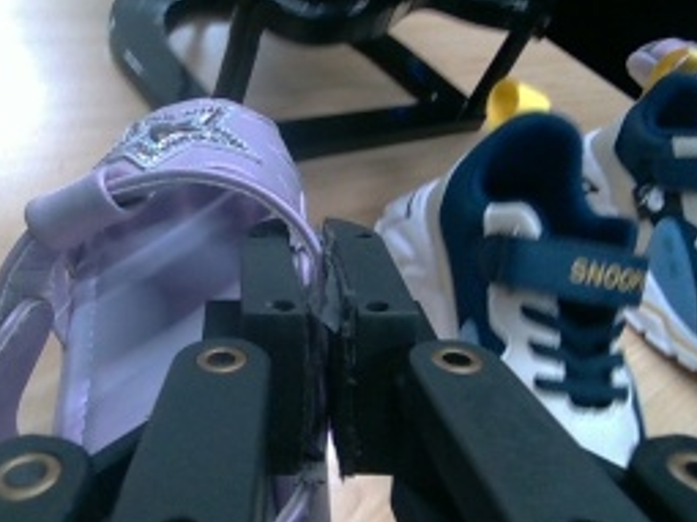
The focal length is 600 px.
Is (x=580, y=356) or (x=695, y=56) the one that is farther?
(x=695, y=56)

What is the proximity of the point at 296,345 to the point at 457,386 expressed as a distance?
0.074ft

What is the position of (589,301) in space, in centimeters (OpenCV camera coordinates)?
(9.0, 1.6, 24.0)

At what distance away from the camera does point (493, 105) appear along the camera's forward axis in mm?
308

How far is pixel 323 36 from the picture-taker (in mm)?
290

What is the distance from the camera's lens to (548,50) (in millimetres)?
714

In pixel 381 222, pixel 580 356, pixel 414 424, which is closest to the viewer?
pixel 414 424

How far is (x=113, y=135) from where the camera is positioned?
1.060 ft

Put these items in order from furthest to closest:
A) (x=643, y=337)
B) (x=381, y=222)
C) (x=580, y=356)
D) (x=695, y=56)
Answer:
(x=695, y=56)
(x=643, y=337)
(x=381, y=222)
(x=580, y=356)

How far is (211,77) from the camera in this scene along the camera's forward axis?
15.89 inches

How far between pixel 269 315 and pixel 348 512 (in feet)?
0.55

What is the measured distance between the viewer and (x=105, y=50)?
0.38 meters

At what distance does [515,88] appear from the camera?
298 mm

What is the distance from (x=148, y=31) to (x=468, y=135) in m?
0.25

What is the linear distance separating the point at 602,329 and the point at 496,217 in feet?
0.19

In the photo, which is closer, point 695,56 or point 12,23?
point 12,23

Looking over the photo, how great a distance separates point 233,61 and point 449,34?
0.40 m

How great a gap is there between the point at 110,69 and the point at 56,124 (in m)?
0.07

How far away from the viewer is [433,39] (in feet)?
2.00

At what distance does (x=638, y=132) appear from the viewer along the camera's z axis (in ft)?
1.34

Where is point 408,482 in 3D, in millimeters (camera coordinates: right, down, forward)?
(8, 30, 82)

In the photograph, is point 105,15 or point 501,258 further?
point 105,15

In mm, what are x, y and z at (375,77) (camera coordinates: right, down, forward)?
(20, -150, 497)
